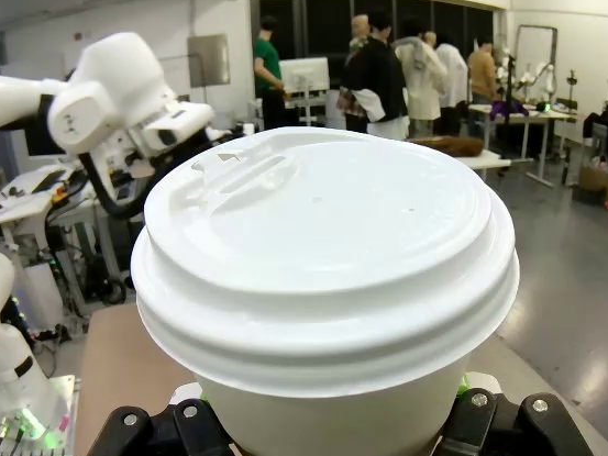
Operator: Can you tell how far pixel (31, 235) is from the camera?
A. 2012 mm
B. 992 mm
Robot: A.
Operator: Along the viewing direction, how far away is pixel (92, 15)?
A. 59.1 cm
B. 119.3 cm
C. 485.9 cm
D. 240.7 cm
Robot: C.
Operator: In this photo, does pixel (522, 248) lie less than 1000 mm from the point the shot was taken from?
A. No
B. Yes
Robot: A.
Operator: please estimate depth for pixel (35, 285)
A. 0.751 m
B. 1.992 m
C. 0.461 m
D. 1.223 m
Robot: B.
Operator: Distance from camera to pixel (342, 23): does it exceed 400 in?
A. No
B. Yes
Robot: A.
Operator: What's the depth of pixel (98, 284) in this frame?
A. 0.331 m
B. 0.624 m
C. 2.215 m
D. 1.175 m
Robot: C.
